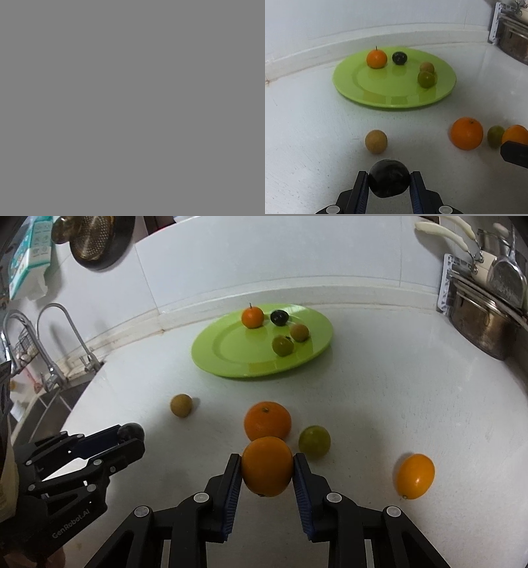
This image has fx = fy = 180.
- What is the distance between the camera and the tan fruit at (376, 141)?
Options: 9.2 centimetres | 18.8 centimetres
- 18.8 centimetres
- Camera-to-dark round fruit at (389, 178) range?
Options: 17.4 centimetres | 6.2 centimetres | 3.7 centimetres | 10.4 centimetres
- 10.4 centimetres
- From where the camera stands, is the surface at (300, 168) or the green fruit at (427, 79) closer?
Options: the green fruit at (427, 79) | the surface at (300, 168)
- the surface at (300, 168)
